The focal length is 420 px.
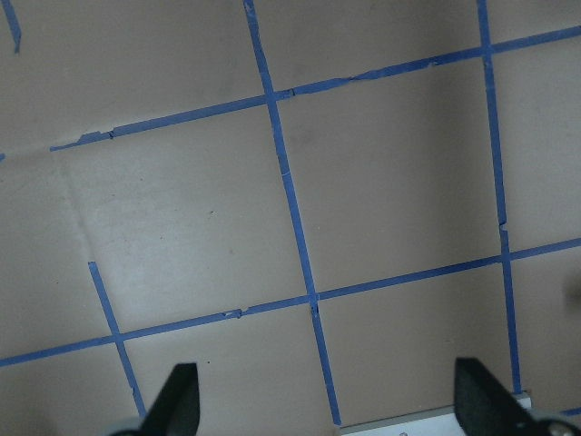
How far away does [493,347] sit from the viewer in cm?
54.3

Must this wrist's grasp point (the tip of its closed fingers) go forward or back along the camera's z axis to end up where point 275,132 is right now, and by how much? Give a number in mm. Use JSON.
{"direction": "forward", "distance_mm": 311}

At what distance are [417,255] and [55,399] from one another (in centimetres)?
49.7

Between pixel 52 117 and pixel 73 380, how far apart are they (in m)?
0.33

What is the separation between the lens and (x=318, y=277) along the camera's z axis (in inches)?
20.24

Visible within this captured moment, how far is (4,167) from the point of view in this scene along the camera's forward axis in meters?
0.47

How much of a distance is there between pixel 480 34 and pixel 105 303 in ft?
1.73

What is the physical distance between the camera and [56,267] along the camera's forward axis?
503 millimetres

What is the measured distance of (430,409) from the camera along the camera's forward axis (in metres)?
0.56

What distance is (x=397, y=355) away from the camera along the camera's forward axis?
0.54 m

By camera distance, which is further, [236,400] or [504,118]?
[236,400]

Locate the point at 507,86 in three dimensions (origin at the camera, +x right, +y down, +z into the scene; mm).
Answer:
(237, -145, 465)

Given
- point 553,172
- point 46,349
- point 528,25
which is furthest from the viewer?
point 46,349

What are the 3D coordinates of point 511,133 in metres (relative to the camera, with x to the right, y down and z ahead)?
(0.248, -0.095, 0.477)

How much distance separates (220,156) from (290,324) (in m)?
0.22

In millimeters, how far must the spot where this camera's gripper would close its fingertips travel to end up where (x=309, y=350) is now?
393

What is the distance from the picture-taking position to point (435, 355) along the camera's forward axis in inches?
21.40

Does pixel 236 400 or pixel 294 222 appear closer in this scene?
pixel 294 222

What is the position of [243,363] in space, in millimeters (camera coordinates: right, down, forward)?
(-62, 186, 540)

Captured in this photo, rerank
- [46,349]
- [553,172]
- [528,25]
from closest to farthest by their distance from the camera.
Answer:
[528,25]
[553,172]
[46,349]

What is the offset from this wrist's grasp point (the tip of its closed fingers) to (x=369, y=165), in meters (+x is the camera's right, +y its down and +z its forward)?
(0.076, -0.117, 0.322)

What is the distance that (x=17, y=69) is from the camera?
44.9 centimetres

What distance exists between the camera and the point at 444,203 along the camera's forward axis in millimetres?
495

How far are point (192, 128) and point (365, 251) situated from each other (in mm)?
245

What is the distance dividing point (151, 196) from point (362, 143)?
0.25 m

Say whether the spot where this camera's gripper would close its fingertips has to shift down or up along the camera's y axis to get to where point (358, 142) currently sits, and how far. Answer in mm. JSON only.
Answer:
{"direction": "up", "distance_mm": 143}

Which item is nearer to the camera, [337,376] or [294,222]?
[294,222]
